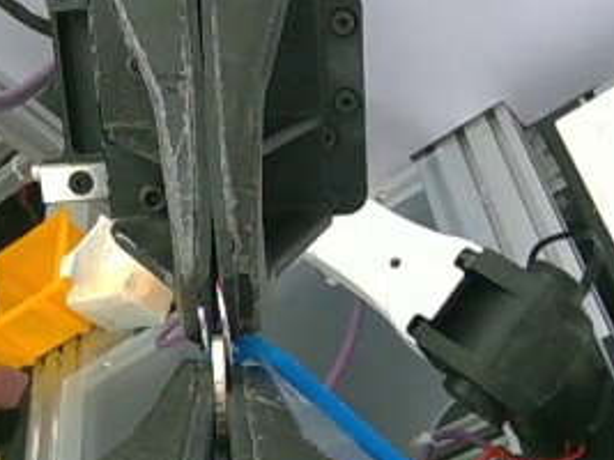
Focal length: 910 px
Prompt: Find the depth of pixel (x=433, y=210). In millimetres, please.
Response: 765

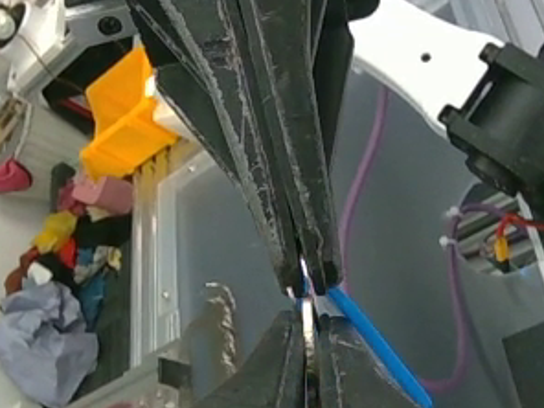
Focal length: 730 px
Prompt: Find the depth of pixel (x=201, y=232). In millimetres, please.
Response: 862

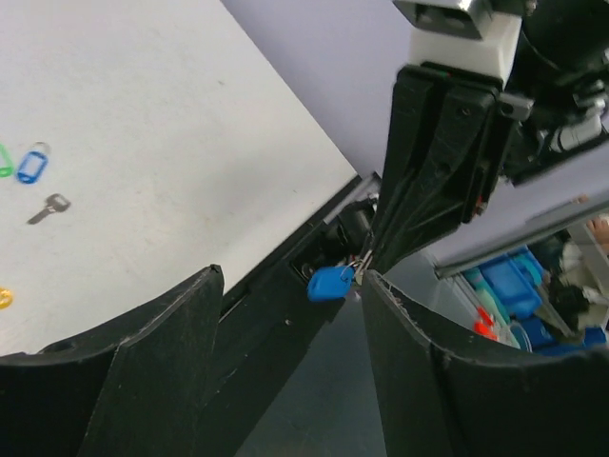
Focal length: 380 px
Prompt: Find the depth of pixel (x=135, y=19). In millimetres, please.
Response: 667

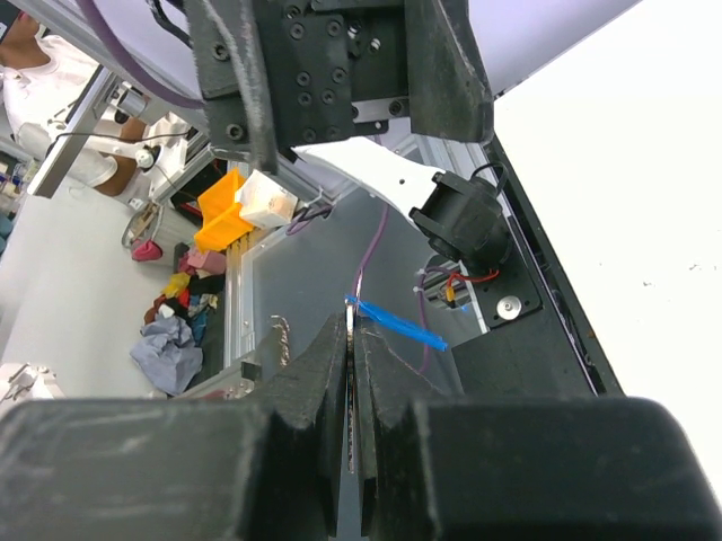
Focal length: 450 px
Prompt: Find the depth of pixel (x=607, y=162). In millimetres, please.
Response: 523

